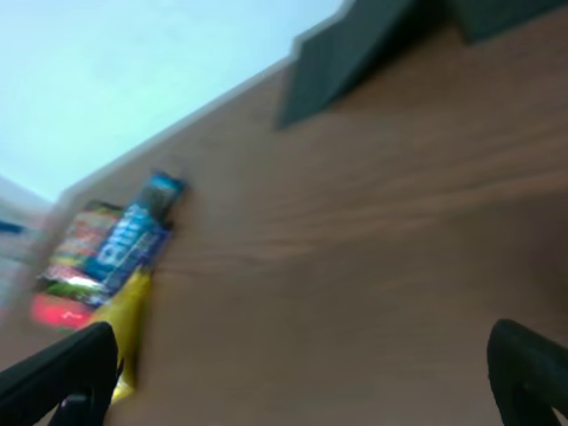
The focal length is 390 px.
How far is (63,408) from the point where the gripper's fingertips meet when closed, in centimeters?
5.4

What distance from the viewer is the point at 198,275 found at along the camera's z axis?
427 millimetres

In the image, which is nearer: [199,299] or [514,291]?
[514,291]

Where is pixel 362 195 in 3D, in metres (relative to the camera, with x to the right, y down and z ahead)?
(0.068, -0.015, 0.331)

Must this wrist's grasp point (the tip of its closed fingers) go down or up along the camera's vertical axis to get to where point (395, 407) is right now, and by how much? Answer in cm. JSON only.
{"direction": "down", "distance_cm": 8.1}

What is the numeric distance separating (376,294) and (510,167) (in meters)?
0.127

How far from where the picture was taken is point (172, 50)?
636 mm

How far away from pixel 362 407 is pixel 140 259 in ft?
1.182

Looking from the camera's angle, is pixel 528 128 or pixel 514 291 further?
pixel 528 128

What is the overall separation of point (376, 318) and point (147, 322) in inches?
11.39

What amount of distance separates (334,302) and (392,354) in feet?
0.204

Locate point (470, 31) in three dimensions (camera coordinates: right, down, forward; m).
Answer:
(0.165, -0.160, 0.330)

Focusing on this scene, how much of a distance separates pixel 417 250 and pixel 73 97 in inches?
29.15

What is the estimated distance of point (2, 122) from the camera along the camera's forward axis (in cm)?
83.9

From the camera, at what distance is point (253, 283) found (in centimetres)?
36.3

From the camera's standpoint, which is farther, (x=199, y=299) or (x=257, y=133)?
(x=257, y=133)

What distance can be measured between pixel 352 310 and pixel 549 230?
137 mm

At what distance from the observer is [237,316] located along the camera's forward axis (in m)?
0.354

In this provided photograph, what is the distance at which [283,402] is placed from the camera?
0.276 meters

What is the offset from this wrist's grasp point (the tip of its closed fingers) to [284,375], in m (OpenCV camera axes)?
(-0.002, 0.087, 0.193)

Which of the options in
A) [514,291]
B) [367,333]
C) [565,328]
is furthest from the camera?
[367,333]

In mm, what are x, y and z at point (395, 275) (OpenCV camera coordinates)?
(80, 44, 272)

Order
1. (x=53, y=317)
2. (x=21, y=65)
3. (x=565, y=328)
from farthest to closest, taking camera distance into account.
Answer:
(x=21, y=65) → (x=53, y=317) → (x=565, y=328)

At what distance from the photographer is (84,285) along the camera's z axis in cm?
51.8

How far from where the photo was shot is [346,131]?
0.392 m

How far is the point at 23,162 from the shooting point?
3.086 feet

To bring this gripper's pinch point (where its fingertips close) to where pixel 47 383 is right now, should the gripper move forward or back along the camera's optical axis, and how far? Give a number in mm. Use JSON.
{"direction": "back", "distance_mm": 19}
